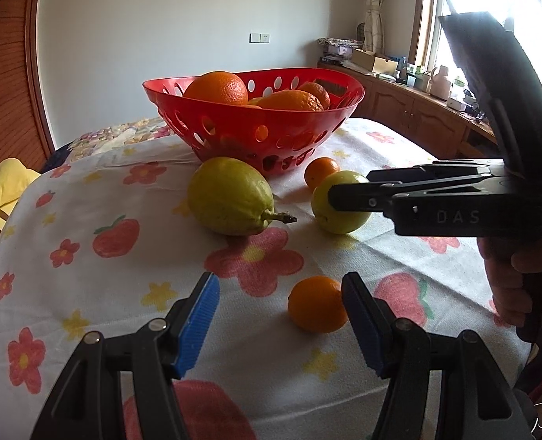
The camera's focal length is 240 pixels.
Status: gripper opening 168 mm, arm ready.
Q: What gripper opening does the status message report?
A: 168 mm
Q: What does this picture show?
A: Black grippers reach over a table with a patterned cloth, where orange and yellow-green fruits lie around a red bowl holding more fruit.
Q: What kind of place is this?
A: It is an indoor room with wooden cabinets and a cluttered counter by a window.
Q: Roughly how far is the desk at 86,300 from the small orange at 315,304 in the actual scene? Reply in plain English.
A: I'd say 0.16 metres.
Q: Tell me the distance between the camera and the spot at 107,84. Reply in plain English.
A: It's about 1.36 metres away.
